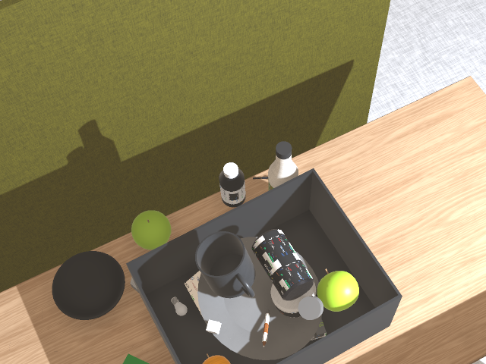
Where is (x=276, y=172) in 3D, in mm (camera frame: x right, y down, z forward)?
(65, -18, 1494)

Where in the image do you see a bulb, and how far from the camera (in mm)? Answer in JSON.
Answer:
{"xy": [179, 306], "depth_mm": 1518}

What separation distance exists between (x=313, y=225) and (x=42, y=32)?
2.210ft

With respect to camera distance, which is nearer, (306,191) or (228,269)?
(228,269)

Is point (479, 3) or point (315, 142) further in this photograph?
point (479, 3)

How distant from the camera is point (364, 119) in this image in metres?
2.505

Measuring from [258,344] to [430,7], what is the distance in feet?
6.114

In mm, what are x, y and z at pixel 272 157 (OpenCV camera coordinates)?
(92, -77, 2419)

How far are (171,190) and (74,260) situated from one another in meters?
0.743

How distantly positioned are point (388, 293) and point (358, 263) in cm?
10.2

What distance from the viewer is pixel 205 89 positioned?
1.951 meters

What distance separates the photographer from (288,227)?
161.5cm

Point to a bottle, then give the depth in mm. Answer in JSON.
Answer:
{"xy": [232, 185], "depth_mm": 1567}

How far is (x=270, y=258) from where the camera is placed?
4.587ft

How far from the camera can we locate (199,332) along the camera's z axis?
151.5cm

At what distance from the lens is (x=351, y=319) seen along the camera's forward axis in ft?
4.973

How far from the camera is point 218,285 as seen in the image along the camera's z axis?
1.370 meters

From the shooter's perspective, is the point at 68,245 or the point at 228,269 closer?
the point at 228,269

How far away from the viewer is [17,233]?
6.830ft
